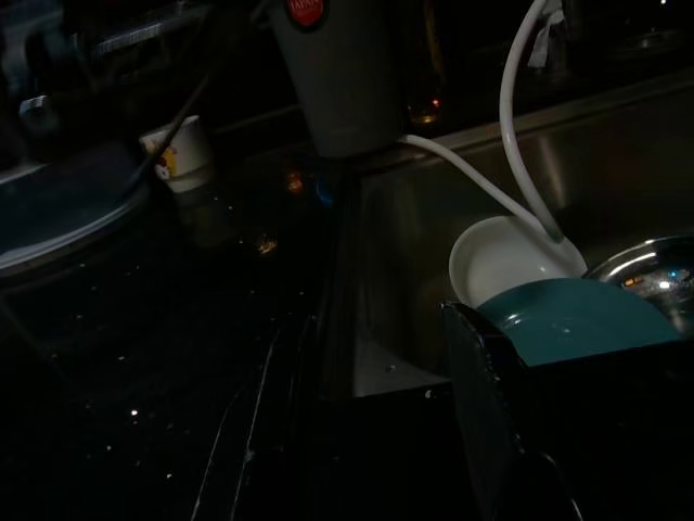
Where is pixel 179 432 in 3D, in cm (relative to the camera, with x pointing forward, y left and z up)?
(19.0, 7.1, -8.0)

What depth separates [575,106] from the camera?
0.45 metres

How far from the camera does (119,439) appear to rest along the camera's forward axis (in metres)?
0.20

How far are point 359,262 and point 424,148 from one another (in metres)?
0.16

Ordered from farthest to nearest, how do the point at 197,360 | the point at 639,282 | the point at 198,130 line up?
the point at 198,130
the point at 639,282
the point at 197,360

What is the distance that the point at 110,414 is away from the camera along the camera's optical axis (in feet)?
0.71

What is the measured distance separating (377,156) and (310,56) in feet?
0.41

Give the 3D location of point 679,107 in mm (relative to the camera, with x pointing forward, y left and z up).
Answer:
(428, -329, 137)

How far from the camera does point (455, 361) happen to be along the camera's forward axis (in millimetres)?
101

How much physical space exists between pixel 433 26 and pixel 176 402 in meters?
0.48

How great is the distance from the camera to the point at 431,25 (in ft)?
1.66

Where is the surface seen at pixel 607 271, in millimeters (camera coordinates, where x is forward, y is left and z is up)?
(384, -233, -20)

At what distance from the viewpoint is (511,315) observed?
0.33 m

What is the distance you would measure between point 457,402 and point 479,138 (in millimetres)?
418

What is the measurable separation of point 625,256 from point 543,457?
387mm

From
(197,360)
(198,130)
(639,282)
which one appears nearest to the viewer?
(197,360)

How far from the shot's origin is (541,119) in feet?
1.48

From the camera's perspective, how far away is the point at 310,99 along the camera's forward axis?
0.47 metres

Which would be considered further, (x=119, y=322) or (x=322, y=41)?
(x=322, y=41)

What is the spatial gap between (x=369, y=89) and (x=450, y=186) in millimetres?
133

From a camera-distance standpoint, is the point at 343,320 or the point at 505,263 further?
the point at 505,263

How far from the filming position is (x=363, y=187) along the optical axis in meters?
0.49

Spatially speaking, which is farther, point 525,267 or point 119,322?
point 525,267
